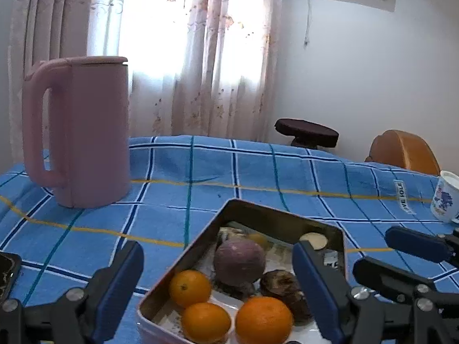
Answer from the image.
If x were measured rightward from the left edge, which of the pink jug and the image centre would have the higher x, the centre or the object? the centre
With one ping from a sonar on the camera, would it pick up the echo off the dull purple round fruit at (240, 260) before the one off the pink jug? yes
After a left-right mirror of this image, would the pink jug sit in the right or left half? right
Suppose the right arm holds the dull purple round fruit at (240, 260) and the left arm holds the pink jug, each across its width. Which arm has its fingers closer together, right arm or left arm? right arm
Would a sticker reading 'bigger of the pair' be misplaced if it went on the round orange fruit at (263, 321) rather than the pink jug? yes
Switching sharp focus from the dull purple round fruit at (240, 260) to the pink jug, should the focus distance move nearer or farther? farther
